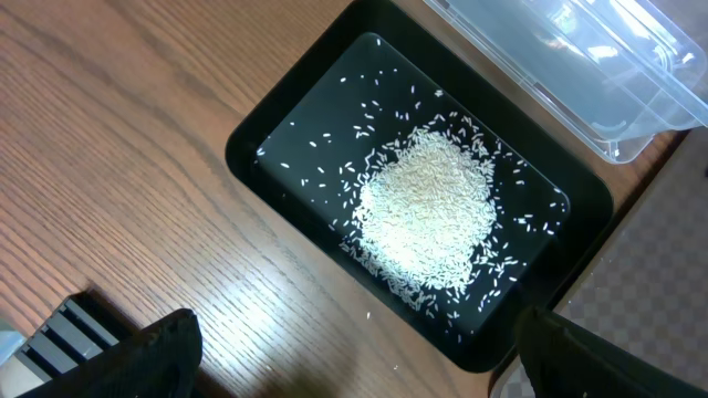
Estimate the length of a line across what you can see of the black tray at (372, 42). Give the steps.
Actual size ≈ 19.6 cm
Edge pixels: (348, 271), (500, 94)
Size in the image = √((500 - 348)² + (271 - 94)²) = 233 px
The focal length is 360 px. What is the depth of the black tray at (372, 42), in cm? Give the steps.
Distance = focal length · actual size / size in the image = 360 · 19.6 / 233 = 30.3 cm
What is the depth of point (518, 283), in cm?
31.1
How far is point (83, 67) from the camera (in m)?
0.309
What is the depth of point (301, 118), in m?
0.313
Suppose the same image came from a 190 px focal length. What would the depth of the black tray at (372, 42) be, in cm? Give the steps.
Distance = focal length · actual size / size in the image = 190 · 19.6 / 233 = 16.0 cm
